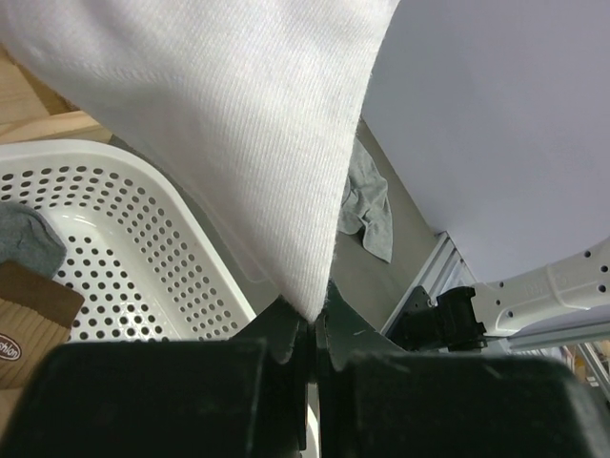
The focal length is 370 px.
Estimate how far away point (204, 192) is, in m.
0.110
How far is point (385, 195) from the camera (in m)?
0.669
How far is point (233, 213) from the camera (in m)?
0.103
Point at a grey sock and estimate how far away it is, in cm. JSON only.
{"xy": [30, 243], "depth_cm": 28.7}
